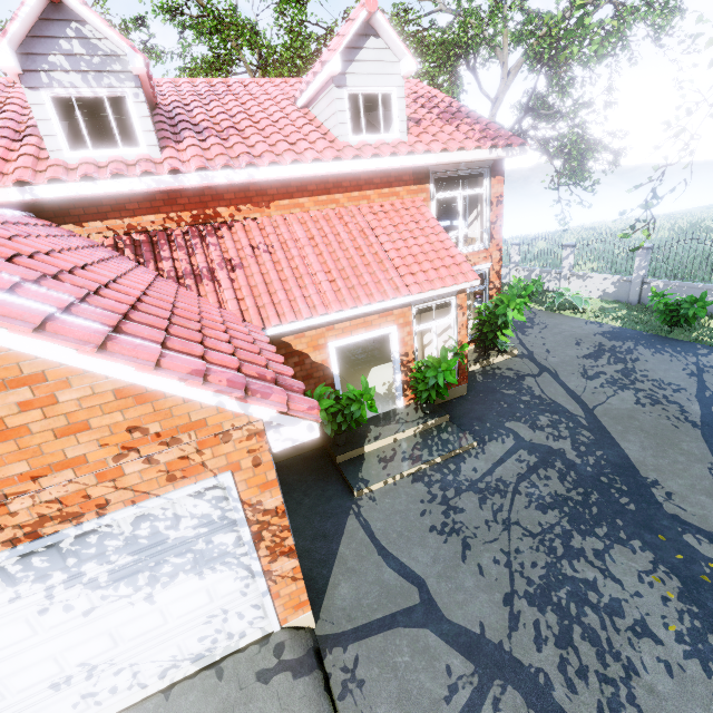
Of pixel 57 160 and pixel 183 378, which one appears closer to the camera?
pixel 183 378

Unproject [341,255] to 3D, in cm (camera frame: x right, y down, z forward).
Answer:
(-35, -237, 838)

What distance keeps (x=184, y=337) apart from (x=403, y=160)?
7.54m

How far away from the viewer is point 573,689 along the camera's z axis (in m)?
3.99

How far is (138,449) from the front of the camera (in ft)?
10.7

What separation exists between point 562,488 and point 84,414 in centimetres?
739

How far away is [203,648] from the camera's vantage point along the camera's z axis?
14.4ft

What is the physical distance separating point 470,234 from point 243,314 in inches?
366

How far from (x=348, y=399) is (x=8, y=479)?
5002 millimetres

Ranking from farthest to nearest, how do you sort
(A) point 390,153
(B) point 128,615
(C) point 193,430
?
1. (A) point 390,153
2. (B) point 128,615
3. (C) point 193,430

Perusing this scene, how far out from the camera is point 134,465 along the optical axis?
10.8ft

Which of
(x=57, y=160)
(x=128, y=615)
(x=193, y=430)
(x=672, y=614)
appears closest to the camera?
(x=193, y=430)

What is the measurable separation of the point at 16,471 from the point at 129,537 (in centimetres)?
122

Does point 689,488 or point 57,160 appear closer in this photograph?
point 689,488

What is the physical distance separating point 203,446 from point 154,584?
1.76 metres

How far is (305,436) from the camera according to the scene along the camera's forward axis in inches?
142

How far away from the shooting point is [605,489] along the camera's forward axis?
21.3ft

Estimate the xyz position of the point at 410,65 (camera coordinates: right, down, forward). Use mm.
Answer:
(1306, -7042, 8617)

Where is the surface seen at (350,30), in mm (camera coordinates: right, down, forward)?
(-136, -7216, 7895)

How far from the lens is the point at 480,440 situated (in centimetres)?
823

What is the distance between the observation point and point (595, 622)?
4562mm

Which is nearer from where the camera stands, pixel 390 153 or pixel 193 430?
pixel 193 430

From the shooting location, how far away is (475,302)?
12.7m
